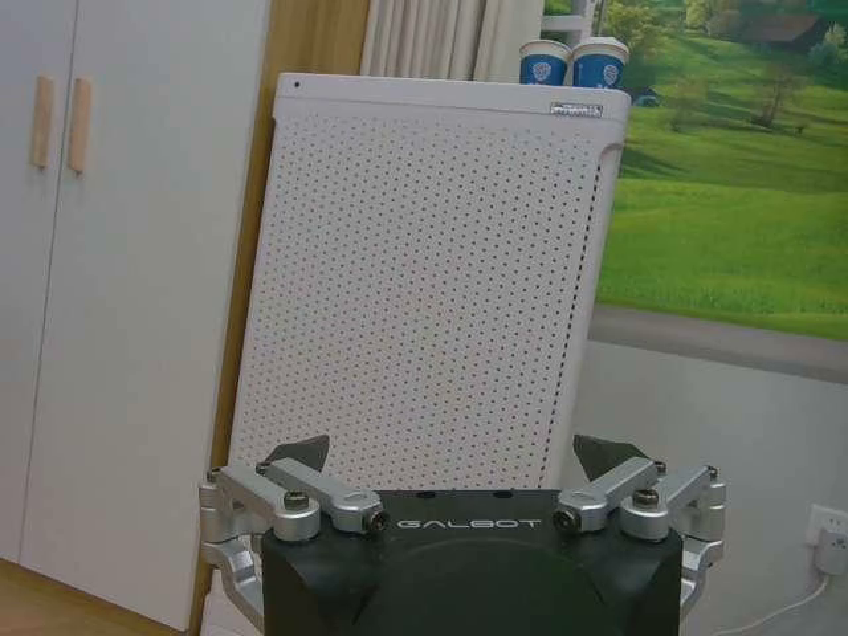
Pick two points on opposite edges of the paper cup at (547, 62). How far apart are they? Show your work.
Real span: about 7.3 cm
Endpoints: (520, 61), (565, 63)
Span in the image = sqrt((565 - 520)^2 + (63 - 61)^2) = 45 px
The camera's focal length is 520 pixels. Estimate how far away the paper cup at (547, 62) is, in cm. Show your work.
Depth = focal length * real span / span in the image = 520 * 7.3 / 45 = 84.4 cm
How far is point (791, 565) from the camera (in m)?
1.083
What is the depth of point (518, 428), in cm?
75.8
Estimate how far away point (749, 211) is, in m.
1.082
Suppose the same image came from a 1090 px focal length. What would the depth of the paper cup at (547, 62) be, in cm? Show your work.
Depth = focal length * real span / span in the image = 1090 * 7.3 / 45 = 176.8 cm
